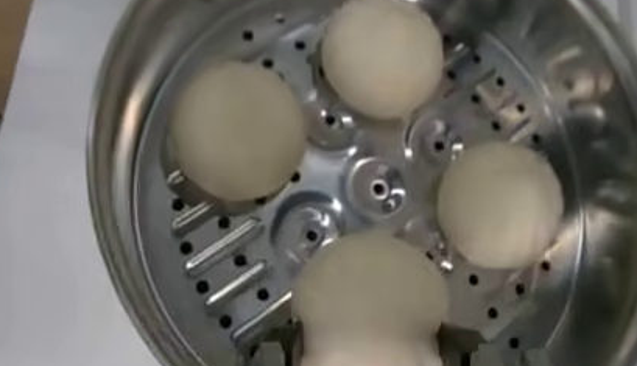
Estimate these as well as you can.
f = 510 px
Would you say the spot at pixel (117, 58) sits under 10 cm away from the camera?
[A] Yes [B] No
[B]
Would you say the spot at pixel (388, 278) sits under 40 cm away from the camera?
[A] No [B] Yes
[B]
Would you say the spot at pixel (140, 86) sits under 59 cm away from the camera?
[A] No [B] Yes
[B]
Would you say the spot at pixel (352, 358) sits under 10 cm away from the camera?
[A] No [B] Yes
[A]
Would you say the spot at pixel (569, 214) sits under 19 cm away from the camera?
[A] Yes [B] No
[B]
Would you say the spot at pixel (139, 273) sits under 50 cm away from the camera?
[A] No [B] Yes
[B]
